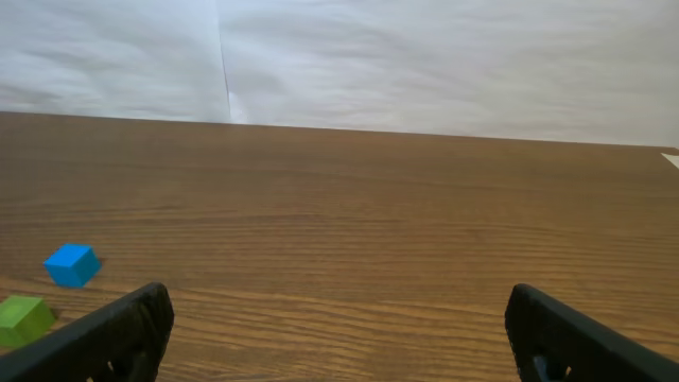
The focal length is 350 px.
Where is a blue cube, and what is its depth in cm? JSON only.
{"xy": [72, 264], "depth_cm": 30.4}
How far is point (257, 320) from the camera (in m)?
0.289
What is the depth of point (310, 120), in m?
0.635
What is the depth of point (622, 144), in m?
0.619
